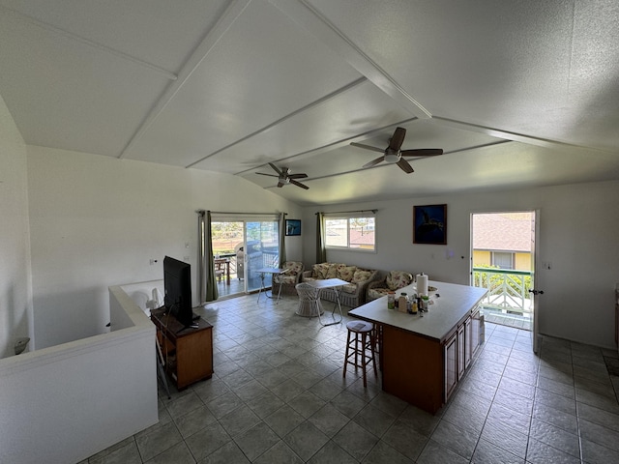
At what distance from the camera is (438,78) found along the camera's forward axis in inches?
63.2

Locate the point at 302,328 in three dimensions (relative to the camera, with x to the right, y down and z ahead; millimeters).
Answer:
(-126, 1668, 4332)

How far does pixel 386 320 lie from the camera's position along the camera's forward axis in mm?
2564

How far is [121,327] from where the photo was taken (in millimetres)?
3018

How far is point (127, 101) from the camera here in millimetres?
2363

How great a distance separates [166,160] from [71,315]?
2925 mm

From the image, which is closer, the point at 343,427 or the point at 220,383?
the point at 343,427

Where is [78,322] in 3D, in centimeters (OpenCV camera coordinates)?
(-369, 145, 400)

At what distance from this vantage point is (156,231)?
480cm

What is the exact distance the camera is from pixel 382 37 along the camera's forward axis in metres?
1.30

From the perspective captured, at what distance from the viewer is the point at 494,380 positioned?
286cm

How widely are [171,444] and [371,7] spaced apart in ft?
10.7

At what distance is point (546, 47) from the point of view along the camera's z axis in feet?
3.68

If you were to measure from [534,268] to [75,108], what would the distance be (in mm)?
5956

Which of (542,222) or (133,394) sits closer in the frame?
(133,394)

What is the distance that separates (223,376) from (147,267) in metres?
2.82

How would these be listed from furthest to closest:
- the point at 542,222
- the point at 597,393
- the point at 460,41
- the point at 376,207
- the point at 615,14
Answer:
the point at 376,207 > the point at 542,222 > the point at 597,393 > the point at 460,41 > the point at 615,14

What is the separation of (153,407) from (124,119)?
9.77ft

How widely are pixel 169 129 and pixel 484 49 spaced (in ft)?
10.5

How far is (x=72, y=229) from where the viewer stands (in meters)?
3.93

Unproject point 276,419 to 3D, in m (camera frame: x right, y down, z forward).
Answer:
(-0.31, 1.74, 2.33)

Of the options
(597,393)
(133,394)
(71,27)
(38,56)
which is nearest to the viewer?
(71,27)
